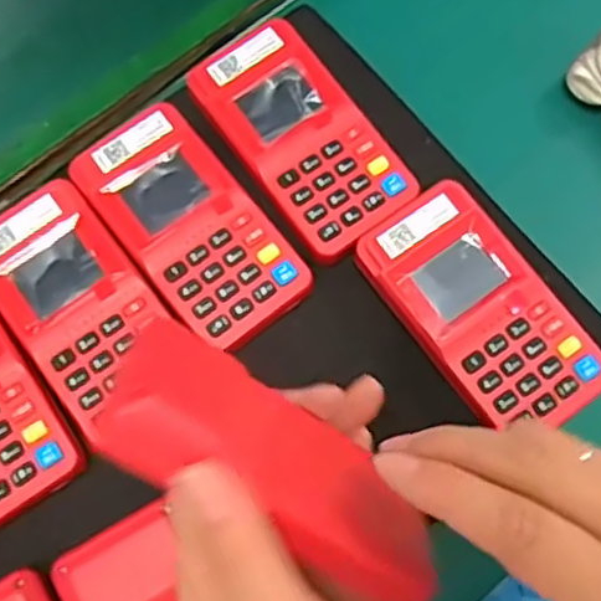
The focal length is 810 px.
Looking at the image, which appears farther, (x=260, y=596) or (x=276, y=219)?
(x=276, y=219)

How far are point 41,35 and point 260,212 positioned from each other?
0.544ft

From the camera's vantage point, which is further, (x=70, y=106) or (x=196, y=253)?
(x=70, y=106)

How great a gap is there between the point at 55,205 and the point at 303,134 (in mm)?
124

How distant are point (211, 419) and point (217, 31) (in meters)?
0.26

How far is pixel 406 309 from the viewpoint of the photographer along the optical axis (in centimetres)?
36.5

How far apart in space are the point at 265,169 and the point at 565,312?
0.16 meters

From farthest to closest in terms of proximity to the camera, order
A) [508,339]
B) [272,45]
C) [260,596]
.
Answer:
[272,45] → [508,339] → [260,596]

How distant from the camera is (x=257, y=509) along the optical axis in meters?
0.23

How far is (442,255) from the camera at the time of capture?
371 mm

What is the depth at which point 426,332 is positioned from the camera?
363 mm

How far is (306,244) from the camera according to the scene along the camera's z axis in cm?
38.5

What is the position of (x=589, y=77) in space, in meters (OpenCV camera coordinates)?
(0.147, -0.113, 0.406)

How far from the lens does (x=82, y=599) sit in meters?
0.33

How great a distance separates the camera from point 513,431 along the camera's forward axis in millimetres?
252

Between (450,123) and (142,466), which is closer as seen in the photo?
(142,466)

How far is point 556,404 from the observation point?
35.3 cm

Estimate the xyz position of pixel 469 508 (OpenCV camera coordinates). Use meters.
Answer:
(0.048, 0.059, 0.228)

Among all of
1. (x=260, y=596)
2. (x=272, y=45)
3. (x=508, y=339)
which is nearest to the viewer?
(x=260, y=596)

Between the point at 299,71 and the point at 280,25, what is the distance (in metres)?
0.03

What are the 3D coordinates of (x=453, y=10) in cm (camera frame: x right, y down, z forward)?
(8.8, -16.5, 45.9)

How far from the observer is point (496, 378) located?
14.04 inches

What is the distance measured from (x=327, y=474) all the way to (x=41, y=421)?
0.16 m
